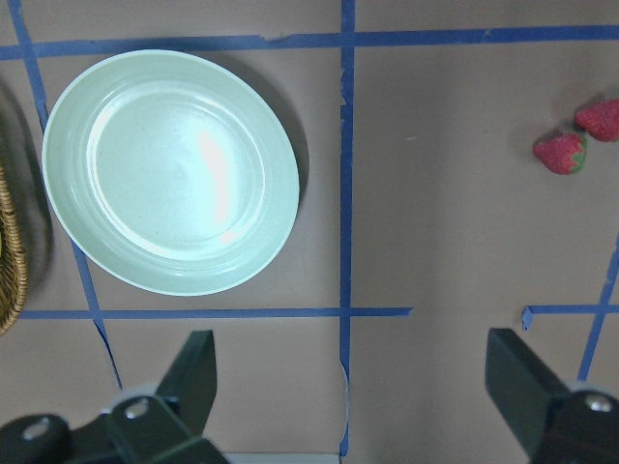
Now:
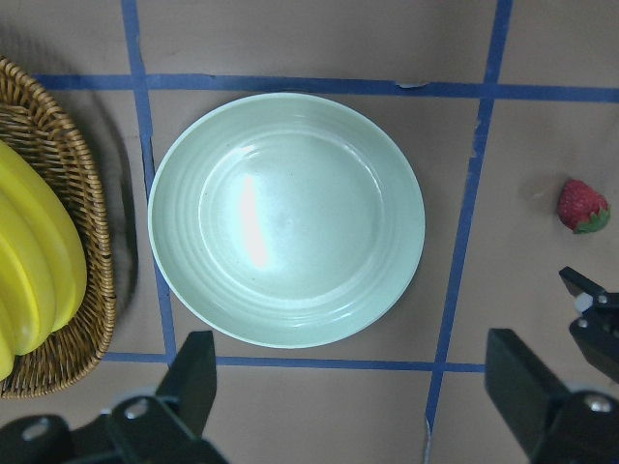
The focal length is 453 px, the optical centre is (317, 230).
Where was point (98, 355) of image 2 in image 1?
[16, 308]
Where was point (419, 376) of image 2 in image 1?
[327, 322]
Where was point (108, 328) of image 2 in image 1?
[21, 281]
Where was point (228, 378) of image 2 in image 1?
[151, 331]
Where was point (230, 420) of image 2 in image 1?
[159, 373]
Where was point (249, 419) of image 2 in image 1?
hidden
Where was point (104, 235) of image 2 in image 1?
[5, 193]
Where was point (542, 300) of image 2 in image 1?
[432, 242]
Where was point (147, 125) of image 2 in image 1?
[40, 91]
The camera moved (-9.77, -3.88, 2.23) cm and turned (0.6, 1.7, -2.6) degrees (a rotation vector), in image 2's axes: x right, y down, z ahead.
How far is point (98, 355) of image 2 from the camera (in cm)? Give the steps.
In image 1: (16, 308)
Lens distortion: small
Without the rotation = (16, 308) rotated by (-0.6, -1.7, 2.6) degrees = (-8, 300)
Shift in x = -8 - 98 = -106 px
Pixels from centre = -8 - 317 = -325 px
Depth = (focal length * move right - pixels from centre * move ahead) / shift = (453 * (-9.77) - (-325) * 2.23) / (-106) = (-4425.81 - (-724.75)) / (-106) = -3701.06 / (-106) = 34.9 cm
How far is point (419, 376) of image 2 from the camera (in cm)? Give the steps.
In image 1: (327, 322)
Lens distortion: small
Without the rotation = (327, 322) rotated by (-0.6, -1.7, 2.6) degrees = (309, 327)
Shift in x = 309 - 419 = -110 px
Pixels from centre = 309 - 317 = -8 px
Depth = (focal length * move right - pixels from centre * move ahead) / shift = (453 * (-9.77) - (-8) * 2.23) / (-110) = (-4425.81 - (-17.84)) / (-110) = -4407.97 / (-110) = 40.1 cm
